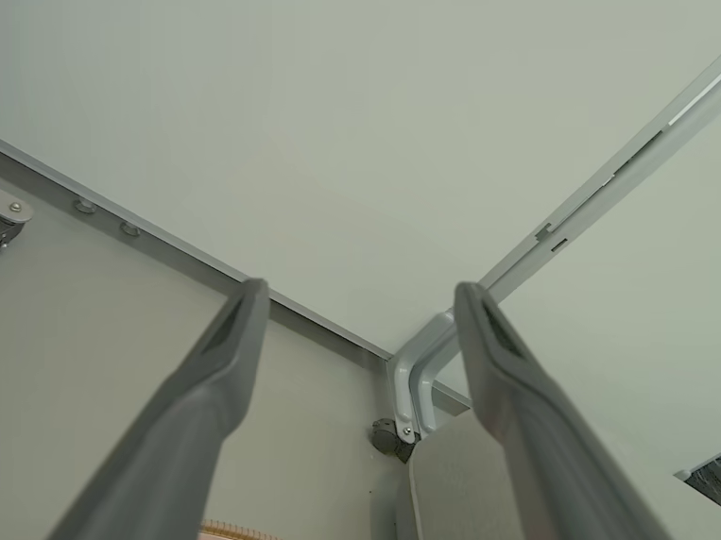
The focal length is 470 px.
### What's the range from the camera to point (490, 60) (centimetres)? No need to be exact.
Its depth is about 69 centimetres.

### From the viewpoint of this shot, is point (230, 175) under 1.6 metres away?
yes

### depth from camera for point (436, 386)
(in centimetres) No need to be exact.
Roughly 108 centimetres.

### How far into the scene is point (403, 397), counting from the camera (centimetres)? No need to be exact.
Roughly 94 centimetres from the viewpoint.

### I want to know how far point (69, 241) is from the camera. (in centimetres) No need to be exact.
It's 75 centimetres away.

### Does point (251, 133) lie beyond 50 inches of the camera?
no

